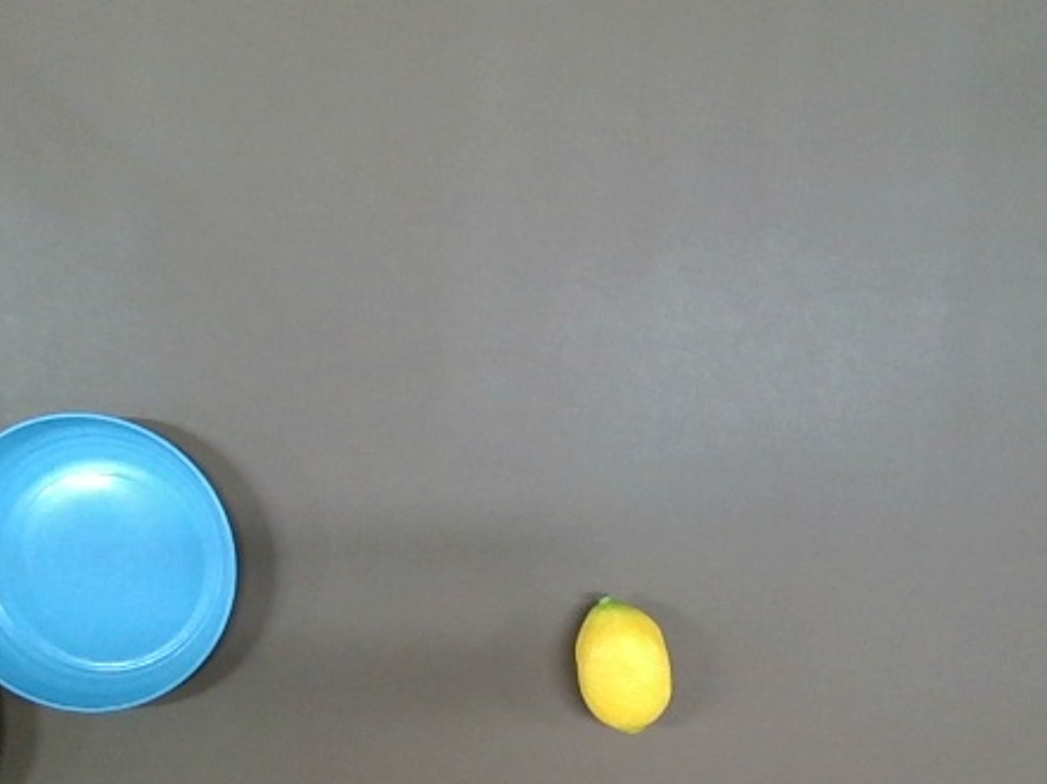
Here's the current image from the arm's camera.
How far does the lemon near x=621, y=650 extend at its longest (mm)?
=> 85
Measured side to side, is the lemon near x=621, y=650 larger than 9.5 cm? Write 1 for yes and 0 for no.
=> 0
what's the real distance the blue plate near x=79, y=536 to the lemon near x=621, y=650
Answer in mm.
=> 372
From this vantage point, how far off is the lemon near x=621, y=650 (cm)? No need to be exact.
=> 57
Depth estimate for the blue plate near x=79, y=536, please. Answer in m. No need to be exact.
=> 0.61
